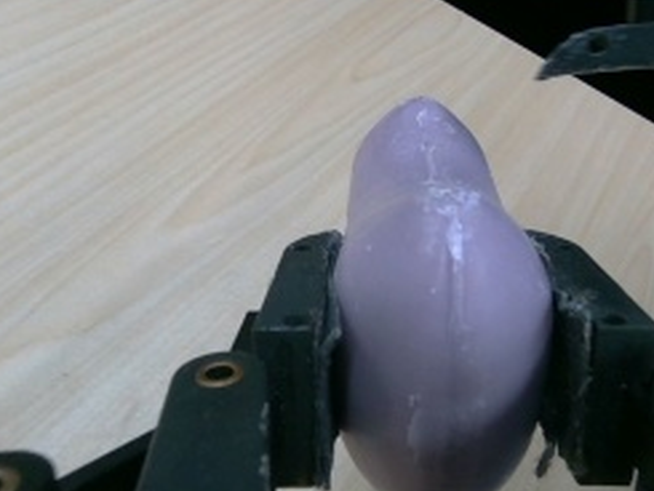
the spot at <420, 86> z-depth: 35.7 cm
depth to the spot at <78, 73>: 30.4 cm
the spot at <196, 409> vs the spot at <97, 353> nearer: The spot at <196, 409>
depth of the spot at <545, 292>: 8.1 cm
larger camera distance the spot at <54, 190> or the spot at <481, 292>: The spot at <54, 190>
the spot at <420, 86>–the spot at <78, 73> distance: 19.1 cm
